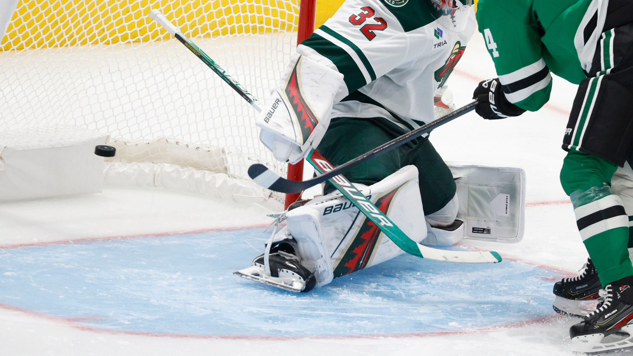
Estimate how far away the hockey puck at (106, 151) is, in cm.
2161.0
